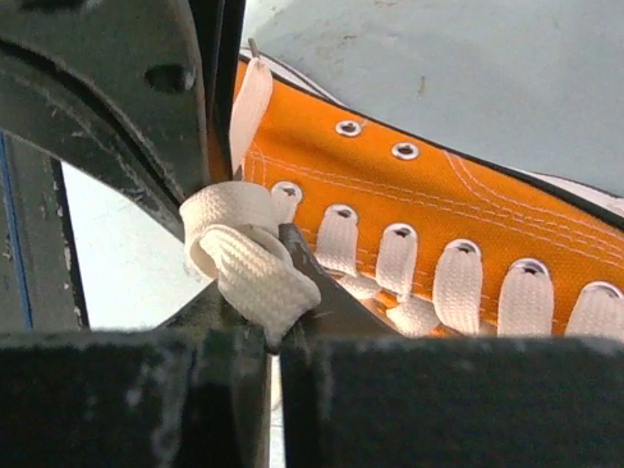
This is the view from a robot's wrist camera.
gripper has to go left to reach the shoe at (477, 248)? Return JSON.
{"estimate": false}
